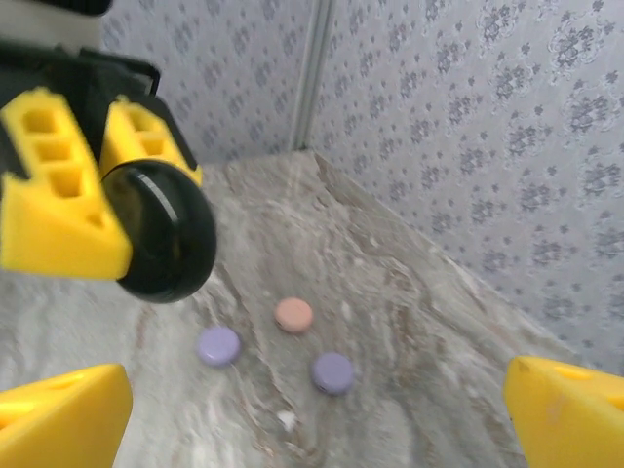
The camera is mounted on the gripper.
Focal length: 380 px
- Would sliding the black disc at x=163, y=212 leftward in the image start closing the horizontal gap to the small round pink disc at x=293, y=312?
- no
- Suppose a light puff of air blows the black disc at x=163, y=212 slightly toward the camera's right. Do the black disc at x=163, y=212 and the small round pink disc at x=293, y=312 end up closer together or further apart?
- closer together
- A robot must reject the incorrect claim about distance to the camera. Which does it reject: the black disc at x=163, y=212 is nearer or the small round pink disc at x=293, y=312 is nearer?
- the small round pink disc is nearer
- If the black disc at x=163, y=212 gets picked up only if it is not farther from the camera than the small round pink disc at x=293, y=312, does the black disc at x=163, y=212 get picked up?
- yes
